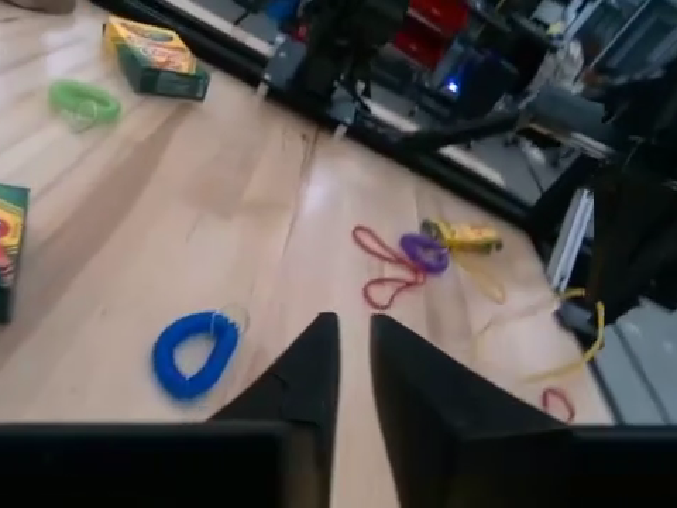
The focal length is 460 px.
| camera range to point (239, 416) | 6 cm |
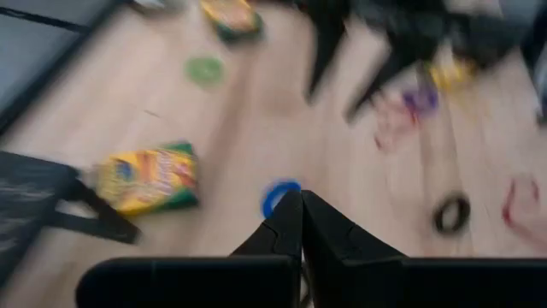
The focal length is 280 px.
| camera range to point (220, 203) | 31 cm |
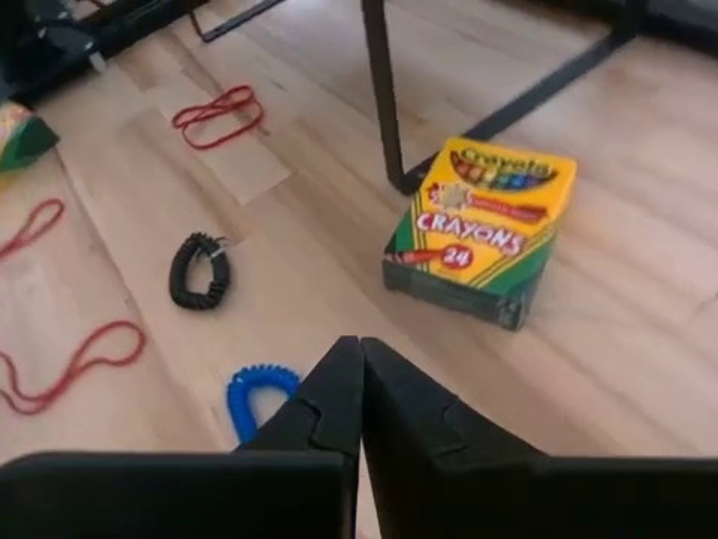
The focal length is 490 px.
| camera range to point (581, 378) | 23 cm |
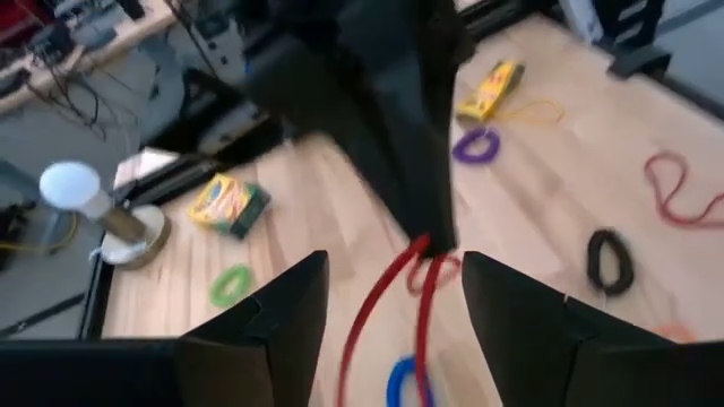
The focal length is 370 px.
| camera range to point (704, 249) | 29 cm |
